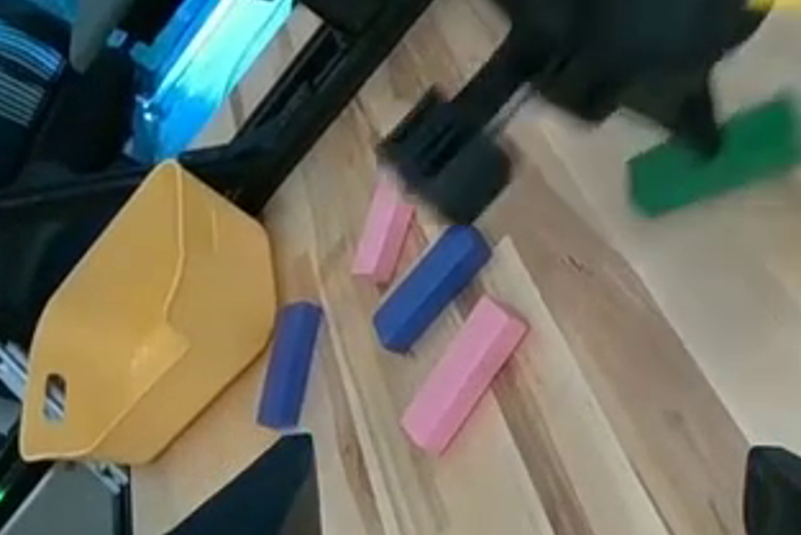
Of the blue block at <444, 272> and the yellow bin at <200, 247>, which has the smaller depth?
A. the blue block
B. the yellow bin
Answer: A.
